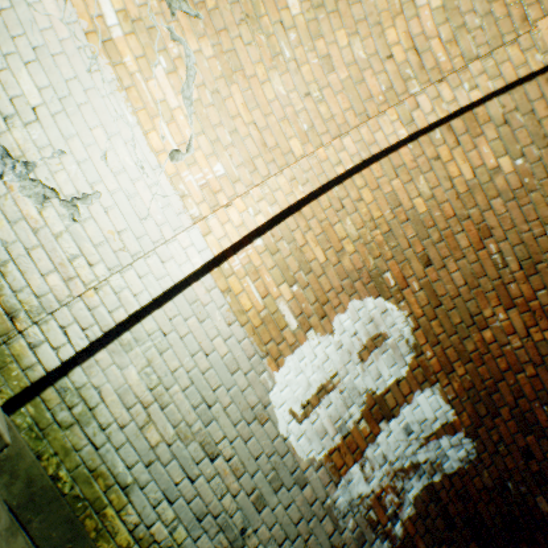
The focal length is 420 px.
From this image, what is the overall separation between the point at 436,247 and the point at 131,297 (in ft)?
9.06

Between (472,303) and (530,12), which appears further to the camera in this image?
(472,303)

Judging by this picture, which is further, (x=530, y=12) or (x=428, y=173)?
(x=428, y=173)

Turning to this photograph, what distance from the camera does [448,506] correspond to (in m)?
4.44

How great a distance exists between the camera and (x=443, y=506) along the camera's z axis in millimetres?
4410

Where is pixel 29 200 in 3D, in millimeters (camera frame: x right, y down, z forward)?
(-1544, -471, 2478)

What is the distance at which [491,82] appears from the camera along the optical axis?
3.26m

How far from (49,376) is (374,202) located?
291cm

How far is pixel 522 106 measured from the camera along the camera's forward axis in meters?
3.46

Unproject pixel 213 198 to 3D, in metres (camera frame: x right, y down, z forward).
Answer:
(-0.49, -0.61, 3.26)

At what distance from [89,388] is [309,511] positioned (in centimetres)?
203

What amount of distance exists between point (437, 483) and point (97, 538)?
3.11 m

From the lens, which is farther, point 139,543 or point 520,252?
point 520,252

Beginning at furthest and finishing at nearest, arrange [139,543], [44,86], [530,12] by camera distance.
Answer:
[530,12]
[139,543]
[44,86]

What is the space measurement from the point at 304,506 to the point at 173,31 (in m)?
3.81

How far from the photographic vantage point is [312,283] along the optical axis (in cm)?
375

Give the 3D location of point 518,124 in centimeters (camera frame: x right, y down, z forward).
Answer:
(196, -124, 353)

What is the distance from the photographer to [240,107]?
132 inches

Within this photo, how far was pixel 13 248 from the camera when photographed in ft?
7.97

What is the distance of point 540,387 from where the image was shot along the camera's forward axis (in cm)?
440

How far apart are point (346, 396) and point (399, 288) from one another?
108cm

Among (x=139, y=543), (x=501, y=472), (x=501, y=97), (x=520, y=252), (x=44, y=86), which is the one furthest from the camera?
(x=501, y=472)

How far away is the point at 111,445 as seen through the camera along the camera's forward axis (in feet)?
9.01
